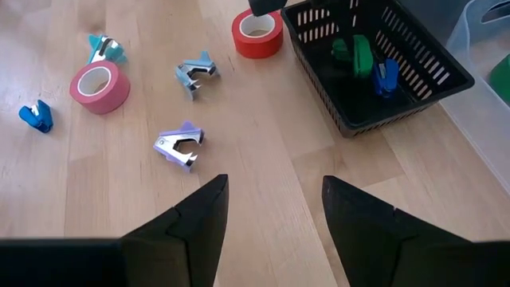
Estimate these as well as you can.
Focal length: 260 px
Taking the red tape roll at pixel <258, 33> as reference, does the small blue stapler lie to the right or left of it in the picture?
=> left
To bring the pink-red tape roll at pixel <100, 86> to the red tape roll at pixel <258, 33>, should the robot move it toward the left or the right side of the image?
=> right
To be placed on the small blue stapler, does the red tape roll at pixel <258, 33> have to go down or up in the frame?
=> down
